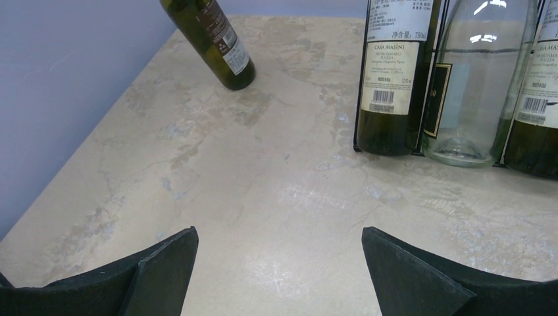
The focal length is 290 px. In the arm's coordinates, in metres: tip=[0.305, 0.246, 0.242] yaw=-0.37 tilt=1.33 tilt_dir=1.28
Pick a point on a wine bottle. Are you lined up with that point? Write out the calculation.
Wine bottle: pixel (489, 33)
Going straight down, the gripper lands at: (342, 296)
Offset right in the picture ≈ 0.195 m
Offset up in the picture ≈ 0.210 m
Picture right, in the arm's axes = (cos(yaw), sin(yaw)) = (cos(-0.37), sin(-0.37)) = (0.932, -0.362)
Picture up, in the arm's axes = (-sin(yaw), cos(yaw)) = (0.362, 0.932)
Move = offset right · picture right + offset up · picture up = 0.195 · (0.932, -0.362) + 0.210 · (0.362, 0.932) = (0.258, 0.125) m
New position = tip + move = (0.305, 0.246) + (0.258, 0.125) = (0.563, 0.371) m
Distance to move = √(0.258² + 0.125²) = 0.287 m
Lined up (within 0.02 m)? 0.287 ≥ 0.02, so no
